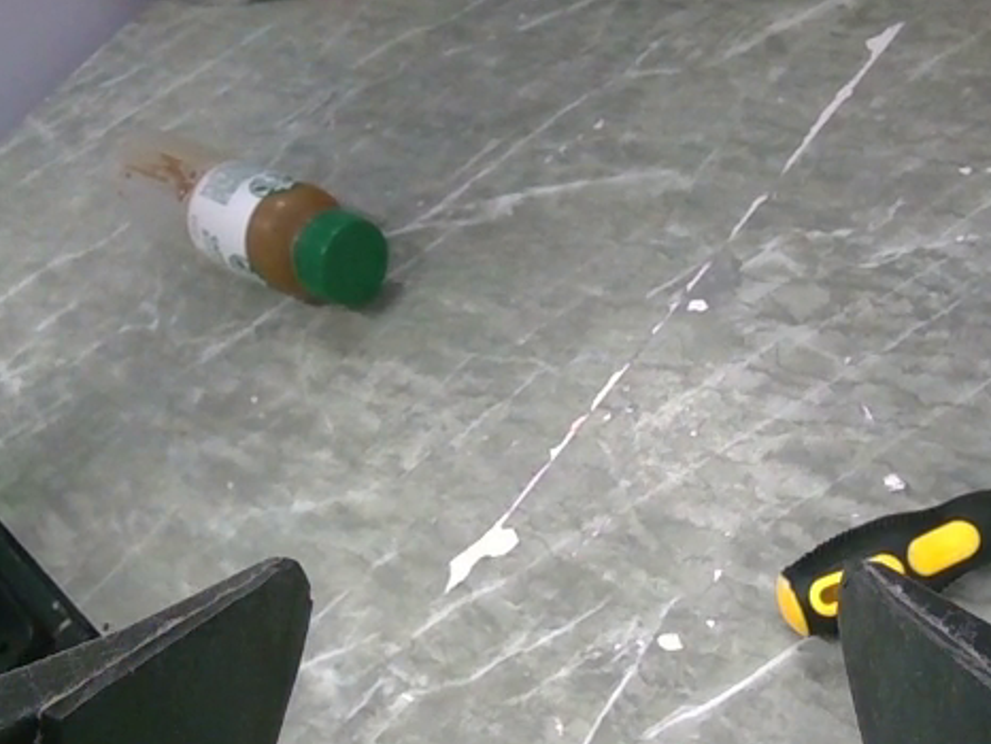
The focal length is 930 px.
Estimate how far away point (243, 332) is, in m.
0.450
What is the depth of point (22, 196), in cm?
56.8
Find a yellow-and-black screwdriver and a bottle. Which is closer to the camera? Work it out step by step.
Yellow-and-black screwdriver: pixel (932, 543), depth ~ 27.9 cm
Bottle: pixel (275, 230), depth ~ 40.5 cm
Compare the depths: 27.9 < 40.5
Closer to the camera: yellow-and-black screwdriver
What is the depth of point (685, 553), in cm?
32.9
